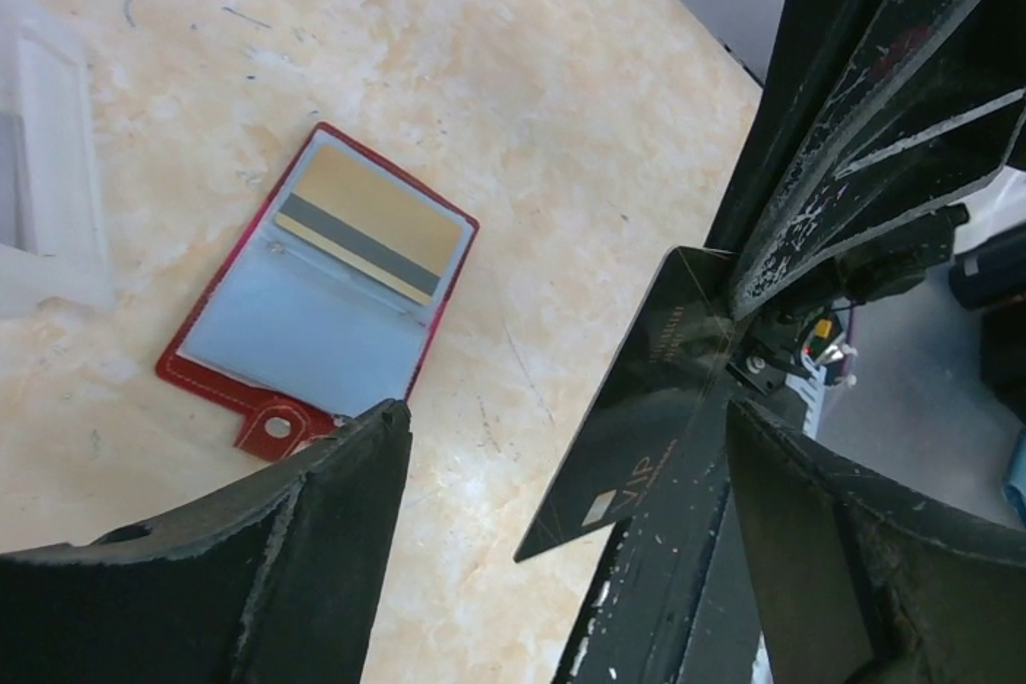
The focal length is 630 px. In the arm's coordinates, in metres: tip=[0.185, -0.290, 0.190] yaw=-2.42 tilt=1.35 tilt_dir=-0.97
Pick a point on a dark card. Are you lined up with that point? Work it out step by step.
Dark card: pixel (638, 424)
Spot straight below the gripper: (565, 414)
Gap right in the image ≈ 0.017 m
Gap up in the image ≈ -0.002 m
Image right, in the arm's axes = (cos(yaw), sin(yaw)) = (cos(-2.42), sin(-2.42)) = (-0.751, -0.661)
Image up, in the arm's axes = (-sin(yaw), cos(yaw)) = (0.661, -0.751)
Move = gap right * image right + gap up * image up = 0.017 * (-0.751, -0.661) + (-0.002) * (0.661, -0.751) = (-0.014, -0.010) m
New position = tip + move = (0.185, -0.290) + (-0.014, -0.010) = (0.171, -0.300) m
Distance to move = sqrt((-0.014)^2 + (-0.010)^2) = 0.017 m
Lined up (within 0.02 m)? 0.017 < 0.02, so yes
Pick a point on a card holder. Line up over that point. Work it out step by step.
Card holder: pixel (297, 346)
Spot straight below the gripper: (565, 414)
Gap right in the image ≈ -0.047 m
Gap up in the image ≈ 0.072 m
Image right, in the arm's axes = (cos(yaw), sin(yaw)) = (cos(-2.42), sin(-2.42)) = (-0.751, -0.661)
Image up, in the arm's axes = (-sin(yaw), cos(yaw)) = (0.661, -0.751)
Move = gap right * image right + gap up * image up = -0.047 * (-0.751, -0.661) + 0.072 * (0.661, -0.751) = (0.083, -0.023) m
New position = tip + move = (0.185, -0.290) + (0.083, -0.023) = (0.268, -0.313) m
Distance to move = sqrt(0.083^2 + (-0.023)^2) = 0.086 m
Lined up already (within 0.02 m)? 0.086 >= 0.02, so no
